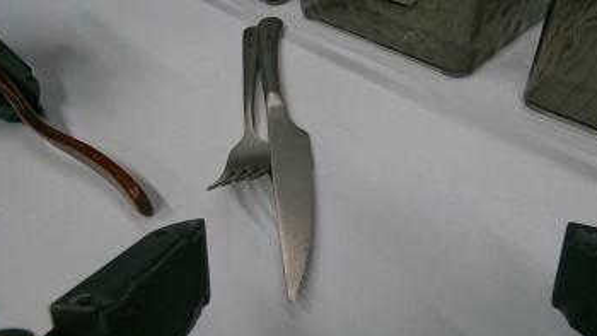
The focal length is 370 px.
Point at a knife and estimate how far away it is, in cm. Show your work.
Position in the image: (289, 140)
Endpoints: (272, 160), (311, 155)
Apparent span = √((311 - 272)² + (160 - 155)²) = 39 px
True span ≈ 1.9 cm
Depth = focal length · true span / apparent span = 370 · 1.9 / 39 = 18.0 cm
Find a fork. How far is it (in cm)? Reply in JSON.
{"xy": [248, 157], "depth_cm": 18.6}
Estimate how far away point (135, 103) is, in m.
0.234
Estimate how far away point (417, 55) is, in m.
0.224
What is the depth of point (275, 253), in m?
0.151
